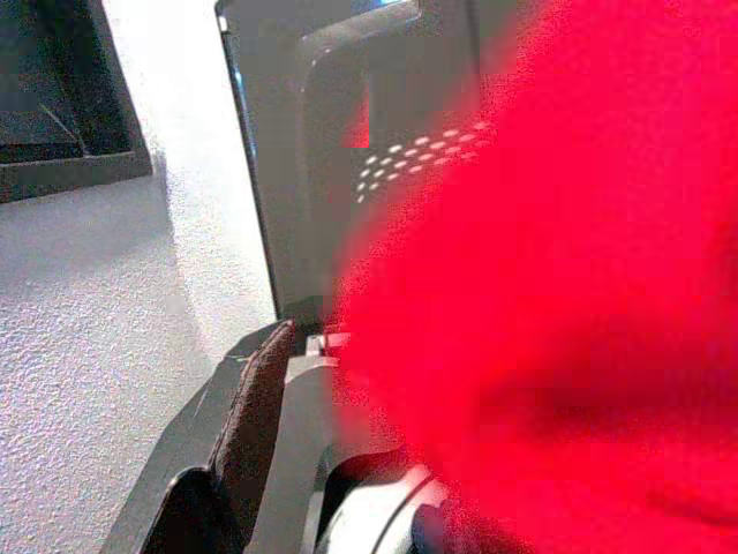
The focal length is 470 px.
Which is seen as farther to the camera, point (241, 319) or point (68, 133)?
point (241, 319)

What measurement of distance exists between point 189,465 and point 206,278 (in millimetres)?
540

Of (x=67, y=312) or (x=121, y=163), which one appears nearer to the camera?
(x=67, y=312)

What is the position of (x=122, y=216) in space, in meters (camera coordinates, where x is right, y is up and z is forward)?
(-0.244, 0.058, 0.458)

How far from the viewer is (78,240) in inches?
15.56

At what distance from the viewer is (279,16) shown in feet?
1.086

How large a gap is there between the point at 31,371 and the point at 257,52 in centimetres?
28.6

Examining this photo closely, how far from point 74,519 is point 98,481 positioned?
0.032 m

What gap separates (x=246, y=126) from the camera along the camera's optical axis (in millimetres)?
353

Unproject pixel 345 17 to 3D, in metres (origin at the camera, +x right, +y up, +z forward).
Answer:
(-0.018, 0.179, 0.325)

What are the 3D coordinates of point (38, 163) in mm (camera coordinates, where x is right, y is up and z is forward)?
(-260, 87, 364)

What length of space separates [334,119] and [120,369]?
11.89 inches

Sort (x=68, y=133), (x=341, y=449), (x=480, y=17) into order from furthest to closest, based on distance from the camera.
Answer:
(x=68, y=133) → (x=341, y=449) → (x=480, y=17)

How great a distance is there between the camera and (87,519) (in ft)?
1.243

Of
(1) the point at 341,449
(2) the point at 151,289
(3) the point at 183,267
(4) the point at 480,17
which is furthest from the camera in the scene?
(3) the point at 183,267

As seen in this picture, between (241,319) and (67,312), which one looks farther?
(241,319)

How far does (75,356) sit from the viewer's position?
38.3 centimetres

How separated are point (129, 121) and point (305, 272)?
255 mm

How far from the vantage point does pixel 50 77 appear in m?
0.417

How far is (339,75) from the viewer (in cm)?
33.8

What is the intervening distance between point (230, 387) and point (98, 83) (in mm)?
483

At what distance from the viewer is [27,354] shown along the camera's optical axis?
0.341 metres

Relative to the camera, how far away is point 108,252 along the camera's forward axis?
0.432m
